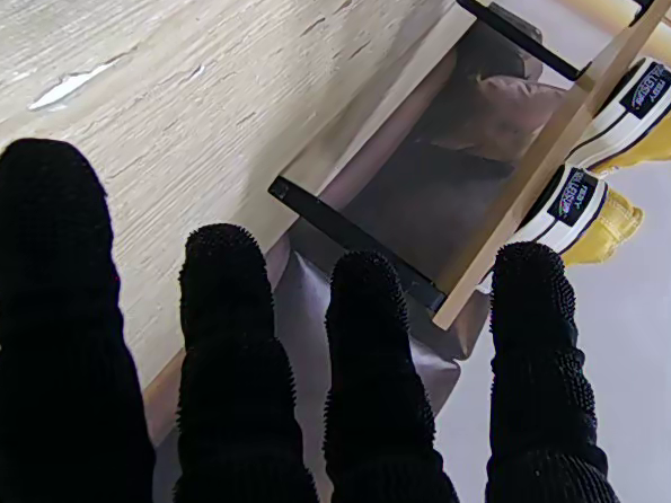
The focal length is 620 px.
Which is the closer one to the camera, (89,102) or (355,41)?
(89,102)

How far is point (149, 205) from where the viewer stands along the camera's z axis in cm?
29.4

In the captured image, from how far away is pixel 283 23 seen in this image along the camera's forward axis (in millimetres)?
294

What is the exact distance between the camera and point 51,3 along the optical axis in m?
0.154

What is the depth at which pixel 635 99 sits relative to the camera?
1.318 ft

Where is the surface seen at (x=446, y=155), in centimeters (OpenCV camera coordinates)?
(13.6, -11.8, 74.2)

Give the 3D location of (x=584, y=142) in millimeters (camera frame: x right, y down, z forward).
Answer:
(173, -75, 417)

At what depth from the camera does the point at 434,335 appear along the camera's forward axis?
0.622m

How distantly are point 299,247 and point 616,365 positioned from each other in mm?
360

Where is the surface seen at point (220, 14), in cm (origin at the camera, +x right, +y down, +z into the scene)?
(-4.4, -9.2, 23.5)

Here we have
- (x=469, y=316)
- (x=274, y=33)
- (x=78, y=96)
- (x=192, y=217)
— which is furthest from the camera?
(x=469, y=316)

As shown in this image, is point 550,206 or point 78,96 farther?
point 550,206

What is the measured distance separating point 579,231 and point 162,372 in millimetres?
346

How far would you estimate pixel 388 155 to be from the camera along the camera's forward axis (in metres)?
0.719

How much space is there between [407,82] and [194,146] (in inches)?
18.66

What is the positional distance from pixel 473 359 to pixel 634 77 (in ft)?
1.062

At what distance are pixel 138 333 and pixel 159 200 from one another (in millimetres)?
141

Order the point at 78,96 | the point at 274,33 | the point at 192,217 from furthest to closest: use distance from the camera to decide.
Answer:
the point at 192,217
the point at 274,33
the point at 78,96

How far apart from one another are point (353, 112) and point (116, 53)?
397 millimetres

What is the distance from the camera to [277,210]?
1.802ft

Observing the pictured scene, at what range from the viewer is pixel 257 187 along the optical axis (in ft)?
1.473

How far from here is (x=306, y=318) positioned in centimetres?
60.1

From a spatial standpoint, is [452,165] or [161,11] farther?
[452,165]
